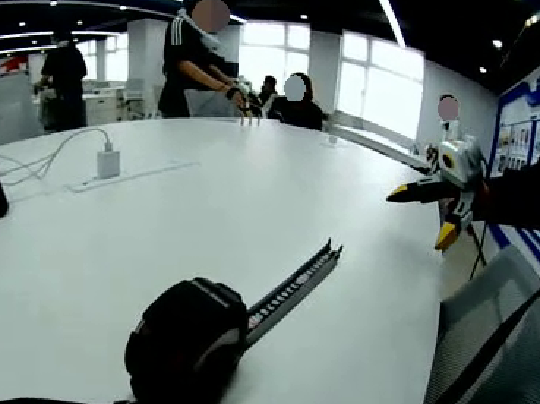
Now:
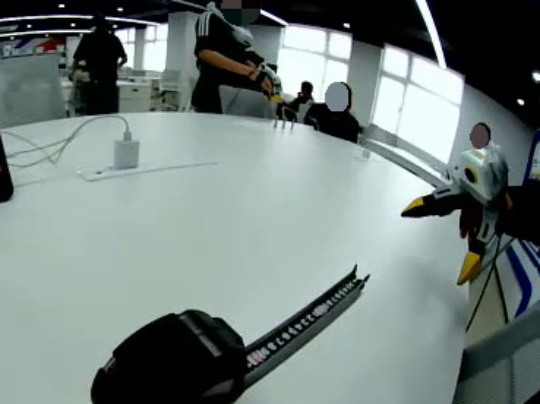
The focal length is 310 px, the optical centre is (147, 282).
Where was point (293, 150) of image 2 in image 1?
[264, 144]
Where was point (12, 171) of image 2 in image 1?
[5, 189]
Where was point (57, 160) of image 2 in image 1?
[44, 175]
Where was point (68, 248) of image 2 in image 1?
[70, 252]
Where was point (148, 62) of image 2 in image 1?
[110, 72]
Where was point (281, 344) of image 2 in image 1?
[272, 309]
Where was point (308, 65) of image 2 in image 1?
[268, 59]
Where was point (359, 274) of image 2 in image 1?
[333, 246]
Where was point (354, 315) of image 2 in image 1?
[332, 283]
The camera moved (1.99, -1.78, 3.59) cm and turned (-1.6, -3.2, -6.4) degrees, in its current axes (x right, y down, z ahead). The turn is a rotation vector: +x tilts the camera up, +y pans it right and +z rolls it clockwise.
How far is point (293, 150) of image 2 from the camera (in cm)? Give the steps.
Match in image 1: (264, 144)
Lens distortion: too large to triangulate
Depth ≈ 87.9 cm
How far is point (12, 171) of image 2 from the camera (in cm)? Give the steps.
Match in image 1: (5, 189)
Lens distortion: too large to triangulate
Depth ≈ 52.6 cm
